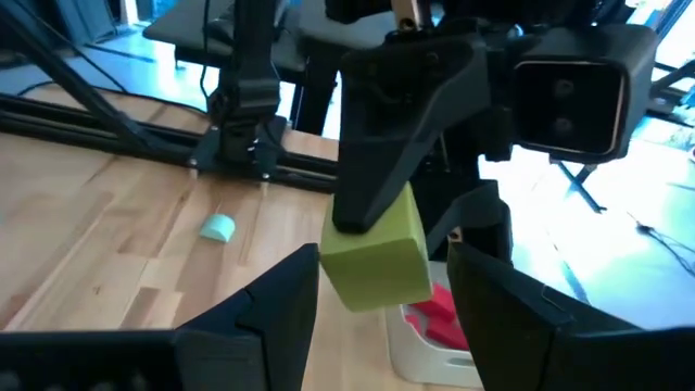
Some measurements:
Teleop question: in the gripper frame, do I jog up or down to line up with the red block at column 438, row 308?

You'd move down.

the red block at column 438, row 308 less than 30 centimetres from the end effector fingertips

No

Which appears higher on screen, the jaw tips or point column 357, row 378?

In the picture, the jaw tips appear higher than point column 357, row 378.

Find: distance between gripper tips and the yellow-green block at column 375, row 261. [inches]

Estimated at 0.2 inches.

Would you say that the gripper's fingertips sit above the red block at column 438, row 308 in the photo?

Yes.

